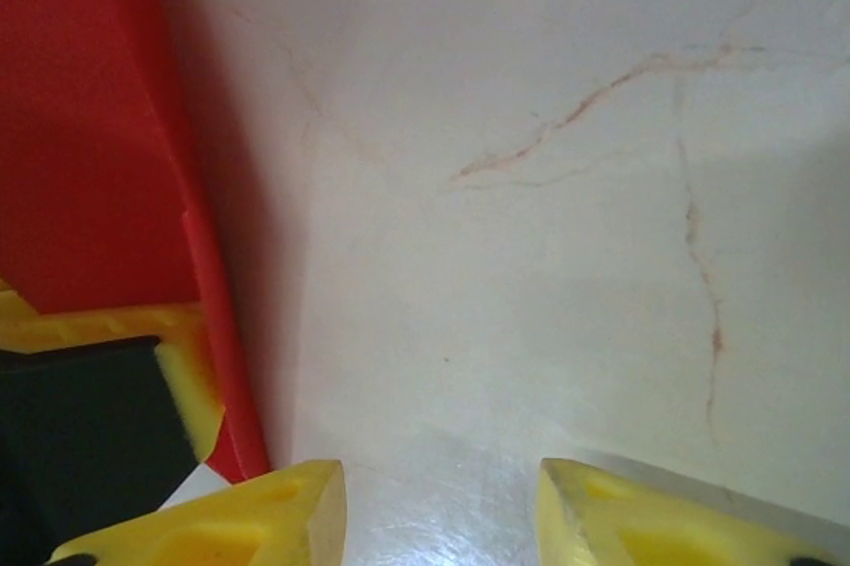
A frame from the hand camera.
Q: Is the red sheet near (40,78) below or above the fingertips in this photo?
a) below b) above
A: b)
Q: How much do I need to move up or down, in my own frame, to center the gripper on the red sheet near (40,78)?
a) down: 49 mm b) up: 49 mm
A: b)
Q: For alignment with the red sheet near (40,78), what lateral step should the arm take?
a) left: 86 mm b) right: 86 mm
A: a)
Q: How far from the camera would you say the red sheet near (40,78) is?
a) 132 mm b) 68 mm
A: a)
